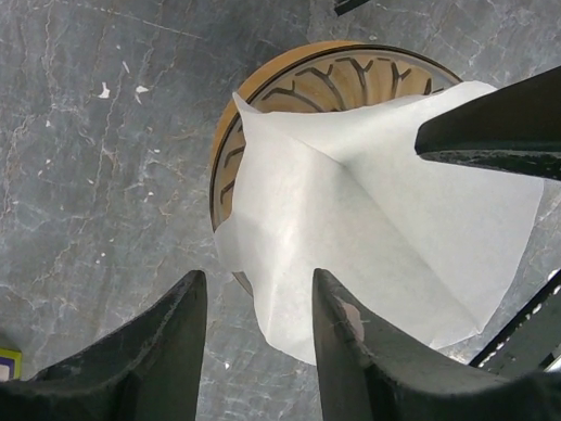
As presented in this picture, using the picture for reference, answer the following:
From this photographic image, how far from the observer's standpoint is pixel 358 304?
0.110m

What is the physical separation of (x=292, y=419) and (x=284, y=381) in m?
0.038

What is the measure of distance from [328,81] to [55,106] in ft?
0.747

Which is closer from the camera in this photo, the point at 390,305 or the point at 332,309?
the point at 332,309

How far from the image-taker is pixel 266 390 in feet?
1.260

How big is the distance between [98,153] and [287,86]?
207 mm

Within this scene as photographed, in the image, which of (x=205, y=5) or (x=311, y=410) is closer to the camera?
(x=205, y=5)

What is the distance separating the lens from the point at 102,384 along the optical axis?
2.40 inches

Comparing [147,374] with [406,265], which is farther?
[406,265]

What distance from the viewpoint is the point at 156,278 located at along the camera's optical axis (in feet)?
1.158

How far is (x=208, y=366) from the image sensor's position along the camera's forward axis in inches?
14.77

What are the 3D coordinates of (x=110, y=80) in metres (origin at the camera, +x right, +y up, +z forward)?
(-0.115, 0.087, 0.313)

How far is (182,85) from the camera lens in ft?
1.038

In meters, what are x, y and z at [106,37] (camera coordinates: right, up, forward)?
(-0.114, 0.114, 0.306)

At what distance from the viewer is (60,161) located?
326 mm

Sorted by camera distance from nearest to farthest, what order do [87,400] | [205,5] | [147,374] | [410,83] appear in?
[87,400], [147,374], [410,83], [205,5]

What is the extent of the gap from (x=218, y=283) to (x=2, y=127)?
18.8 cm

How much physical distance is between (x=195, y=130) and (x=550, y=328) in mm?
318

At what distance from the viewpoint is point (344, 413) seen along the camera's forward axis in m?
0.086

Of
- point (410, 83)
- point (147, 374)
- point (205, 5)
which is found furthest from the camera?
point (205, 5)

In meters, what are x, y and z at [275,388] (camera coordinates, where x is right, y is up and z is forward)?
(-0.005, -0.148, 0.384)

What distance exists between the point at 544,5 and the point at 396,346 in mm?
317

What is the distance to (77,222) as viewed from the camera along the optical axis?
33.8 centimetres
